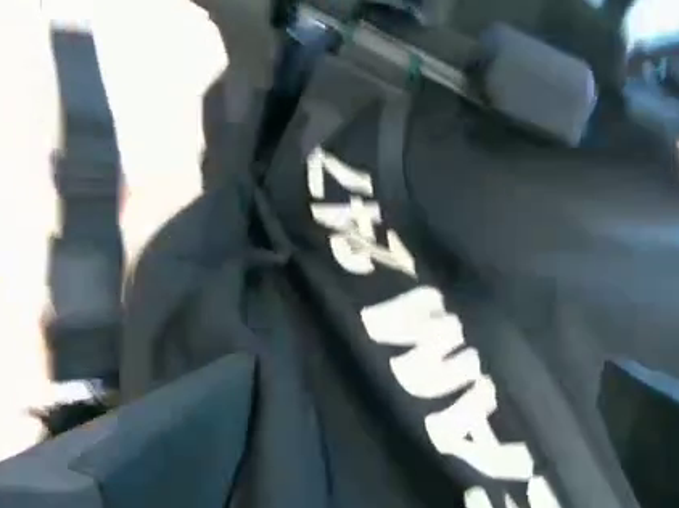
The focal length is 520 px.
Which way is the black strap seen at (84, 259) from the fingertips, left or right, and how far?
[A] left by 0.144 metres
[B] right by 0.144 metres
A
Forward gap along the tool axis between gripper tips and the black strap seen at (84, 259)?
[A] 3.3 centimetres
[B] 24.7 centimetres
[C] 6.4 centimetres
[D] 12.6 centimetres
D
